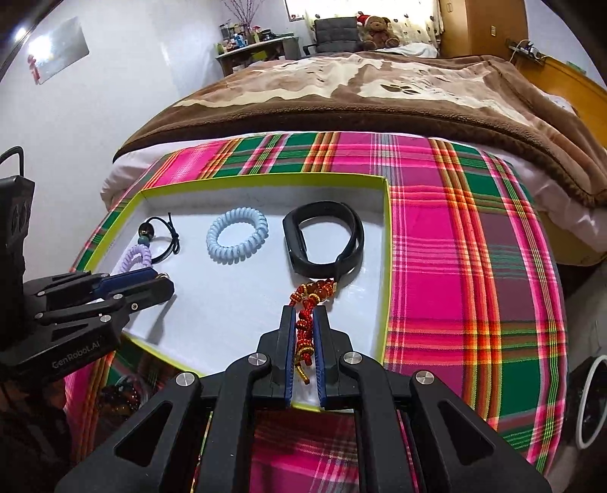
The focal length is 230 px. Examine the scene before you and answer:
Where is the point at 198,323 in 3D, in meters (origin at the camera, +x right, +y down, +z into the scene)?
(-0.072, 0.048, 0.147)

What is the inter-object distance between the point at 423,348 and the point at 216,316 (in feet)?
0.438

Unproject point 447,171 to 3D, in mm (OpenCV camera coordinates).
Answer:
(146, -84, 190)

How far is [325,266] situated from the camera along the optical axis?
0.138 m

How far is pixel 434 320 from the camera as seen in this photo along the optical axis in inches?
4.73

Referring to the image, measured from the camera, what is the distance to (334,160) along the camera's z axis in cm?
23.0

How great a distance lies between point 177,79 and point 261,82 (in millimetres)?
1241

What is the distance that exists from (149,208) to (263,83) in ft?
2.604

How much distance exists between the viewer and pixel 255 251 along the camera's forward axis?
0.175m

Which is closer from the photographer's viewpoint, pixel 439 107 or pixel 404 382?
pixel 404 382

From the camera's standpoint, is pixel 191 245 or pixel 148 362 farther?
pixel 191 245

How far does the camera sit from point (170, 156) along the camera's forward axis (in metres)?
0.350

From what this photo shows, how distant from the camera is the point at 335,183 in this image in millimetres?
169

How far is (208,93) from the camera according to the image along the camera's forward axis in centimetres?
72.0

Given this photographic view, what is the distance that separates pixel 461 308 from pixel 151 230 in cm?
28.1

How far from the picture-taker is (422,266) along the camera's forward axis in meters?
0.143

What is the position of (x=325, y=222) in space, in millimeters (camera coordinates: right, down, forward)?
(19, -25, 179)

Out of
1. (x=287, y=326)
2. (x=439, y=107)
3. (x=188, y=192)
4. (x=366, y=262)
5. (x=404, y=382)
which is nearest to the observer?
(x=404, y=382)

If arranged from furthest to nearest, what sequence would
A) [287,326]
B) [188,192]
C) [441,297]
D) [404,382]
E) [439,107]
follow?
[439,107] > [188,192] > [441,297] > [287,326] > [404,382]

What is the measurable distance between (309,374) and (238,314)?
6.0 cm

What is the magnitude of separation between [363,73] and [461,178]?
34.58 inches

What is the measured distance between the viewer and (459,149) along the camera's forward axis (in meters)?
0.208

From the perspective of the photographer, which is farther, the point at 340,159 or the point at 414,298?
the point at 340,159
